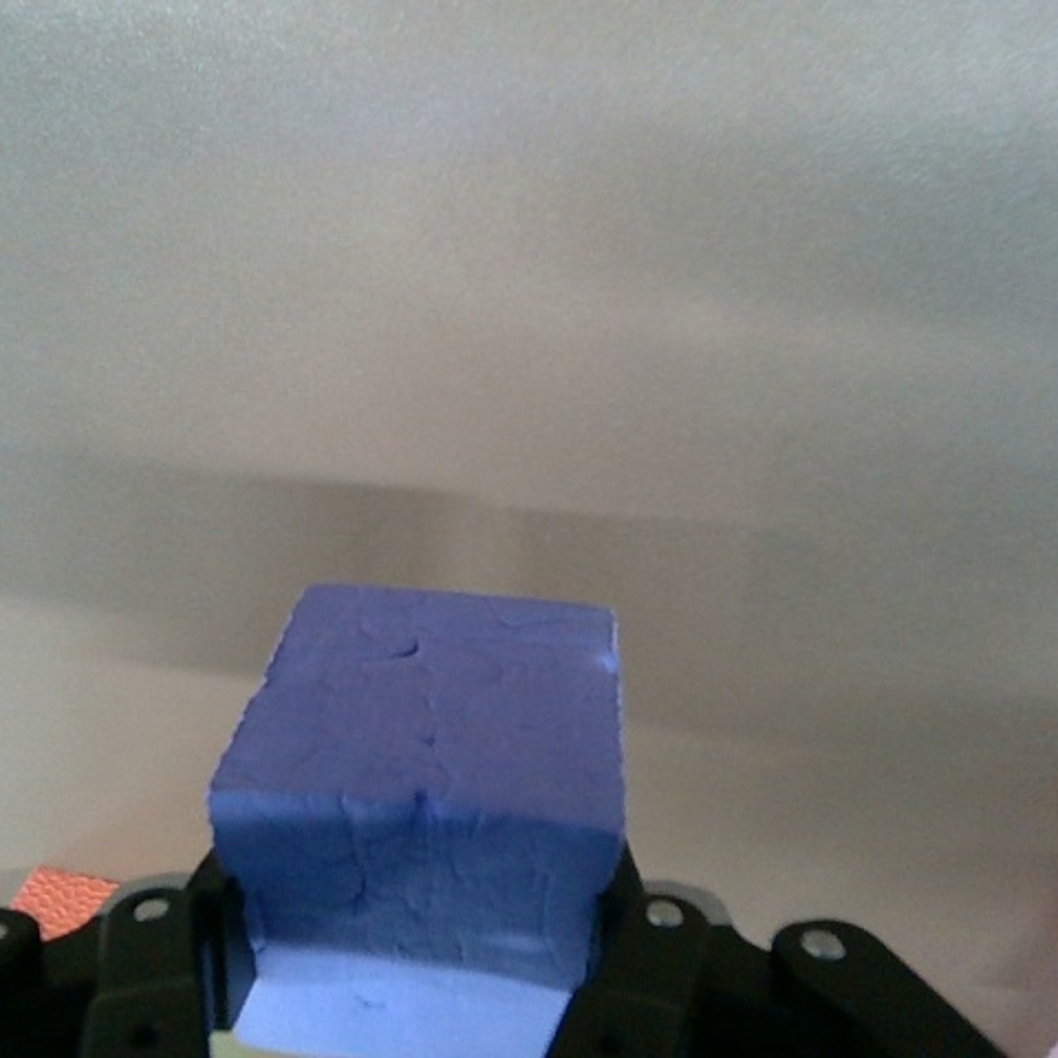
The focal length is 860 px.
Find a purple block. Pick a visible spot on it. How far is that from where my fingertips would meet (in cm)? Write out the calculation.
Where the fingertips would meet: at (429, 861), depth ≈ 16.4 cm
Purple block: at (419, 781), depth ≈ 12.5 cm
Forward = object depth − fingertip depth = 12.5 − 16.4 = -3.9 cm
Right of the fingertips ≈ 0.1 cm
Down from the fingertips ≈ -2.7 cm
Distance = √(forward² + right² + down²) = √((-3.9)² + 0.1² + (-2.7)²) = 4.7 cm
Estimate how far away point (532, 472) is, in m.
0.22
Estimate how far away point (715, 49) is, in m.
0.17
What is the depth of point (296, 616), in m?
0.16
